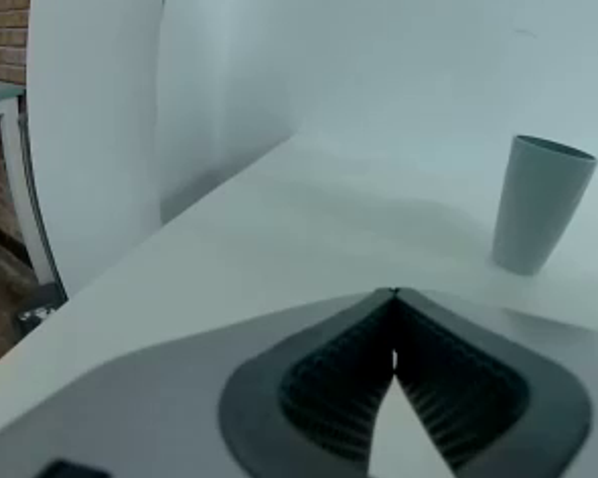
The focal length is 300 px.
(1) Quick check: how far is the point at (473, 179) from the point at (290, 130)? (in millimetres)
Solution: 354
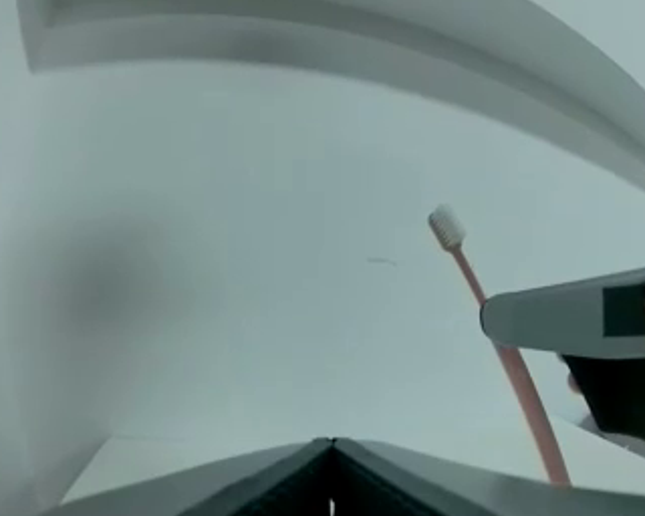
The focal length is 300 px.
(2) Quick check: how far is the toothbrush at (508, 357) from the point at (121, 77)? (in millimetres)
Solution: 525
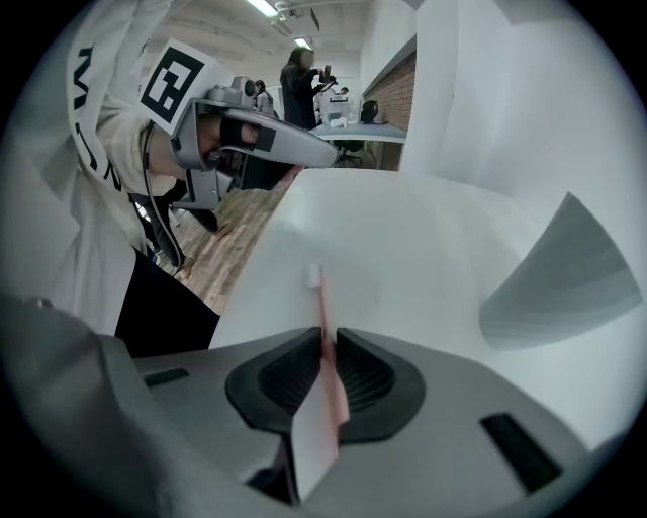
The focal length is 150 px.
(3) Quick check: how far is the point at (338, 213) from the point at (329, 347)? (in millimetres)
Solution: 163
